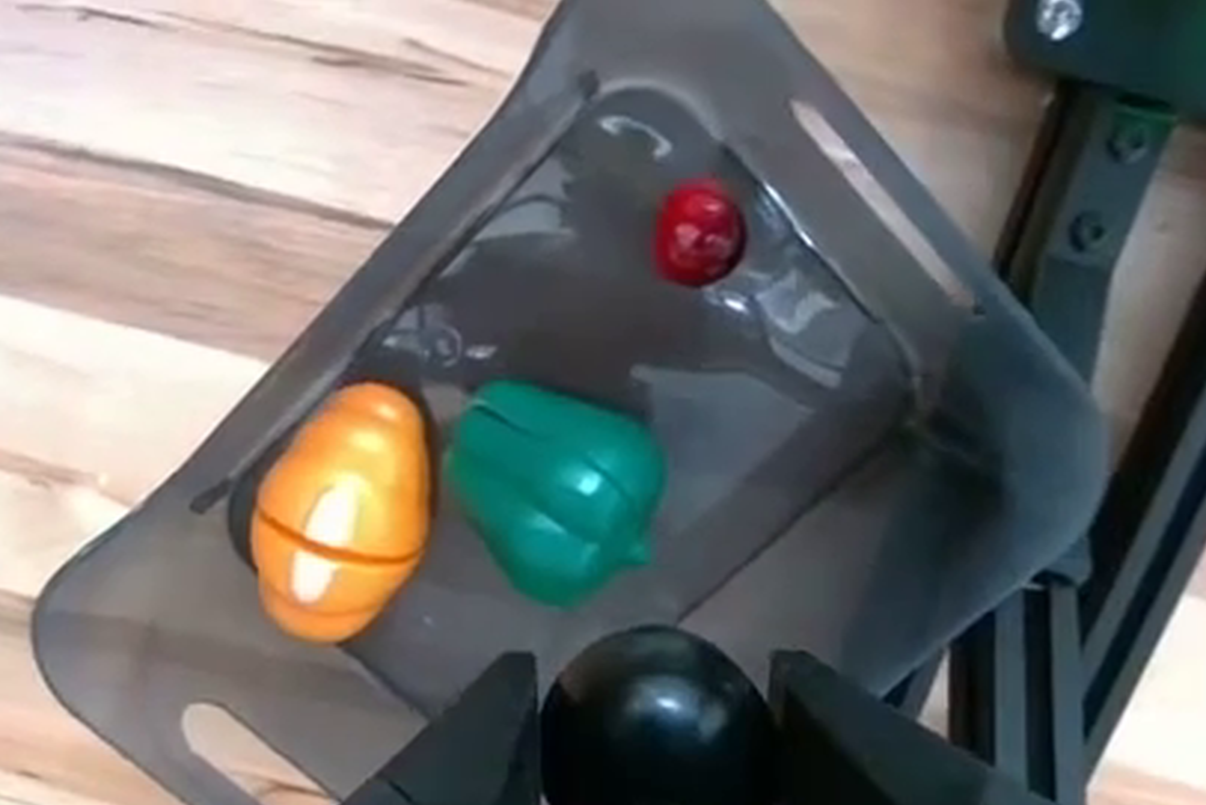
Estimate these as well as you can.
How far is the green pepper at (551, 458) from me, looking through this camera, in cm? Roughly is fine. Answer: 23 centimeters.
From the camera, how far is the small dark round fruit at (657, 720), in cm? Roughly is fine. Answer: 9 centimeters.
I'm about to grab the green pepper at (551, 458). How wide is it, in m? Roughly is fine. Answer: 0.05 meters.
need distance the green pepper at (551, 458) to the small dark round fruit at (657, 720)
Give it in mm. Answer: 141 millimeters.
